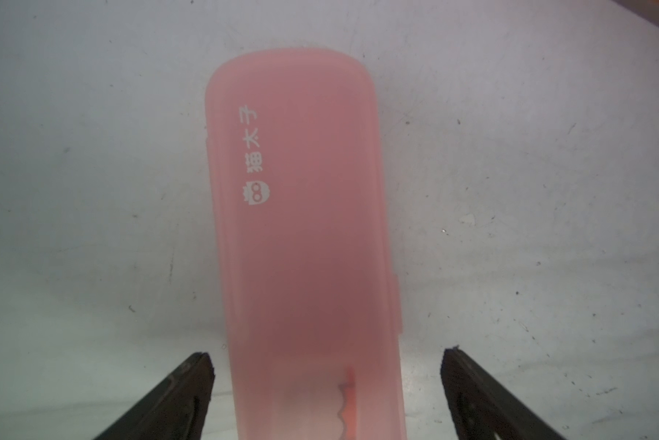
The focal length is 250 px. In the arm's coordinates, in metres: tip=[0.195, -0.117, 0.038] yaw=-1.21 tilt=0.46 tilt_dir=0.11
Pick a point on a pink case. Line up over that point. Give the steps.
Pink case: pixel (274, 118)
Where the gripper would land: (311, 328)
Offset right in the picture: about -0.018 m
Offset up in the picture: about 0.094 m
Picture right, in the arm's axes = (cos(yaw), sin(yaw)) = (cos(-1.21), sin(-1.21)) = (0.353, -0.936)
Picture up, in the arm's axes = (-sin(yaw), cos(yaw)) = (0.936, 0.353)
Move = offset right * picture right + offset up * picture up = -0.018 * (0.353, -0.936) + 0.094 * (0.936, 0.353) = (0.082, 0.050) m
Target = tip + move = (0.195, -0.117) + (0.082, 0.050) = (0.277, -0.067) m
Length of the move = sqrt(0.082^2 + 0.050^2) = 0.096 m
Lined up already (within 0.02 m)? 0.096 >= 0.02, so no
